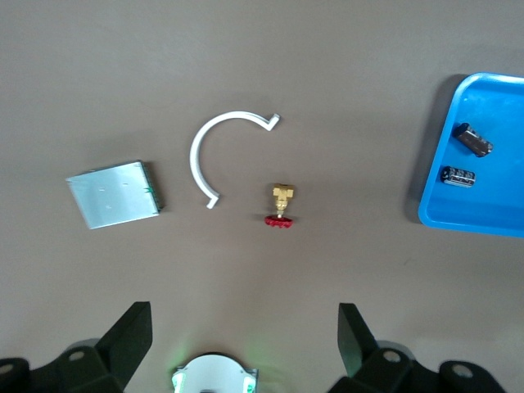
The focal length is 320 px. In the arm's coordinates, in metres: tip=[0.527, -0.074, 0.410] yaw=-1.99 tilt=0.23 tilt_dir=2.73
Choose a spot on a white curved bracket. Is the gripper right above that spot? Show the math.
White curved bracket: at (268, 124)
Spot straight below the gripper: (257, 161)
Error right in the picture ≈ 0.018 m
Error up in the picture ≈ 0.066 m
Picture right, in the arm's axes = (cos(yaw), sin(yaw)) = (cos(-1.99), sin(-1.99)) = (-0.407, -0.913)
Picture up, in the arm's axes = (-sin(yaw), cos(yaw)) = (0.913, -0.407)
Move = error right × picture right + error up × picture up = 0.018 × (-0.407, -0.913) + 0.066 × (0.913, -0.407) = (0.053, -0.043) m
Goal = tip + move = (0.527, -0.074) + (0.053, -0.043) = (0.580, -0.117) m
Length of the move = √(0.053² + (-0.043)²) = 0.068 m
Lined up (within 0.02 m)? 0.068 ≥ 0.02, so no
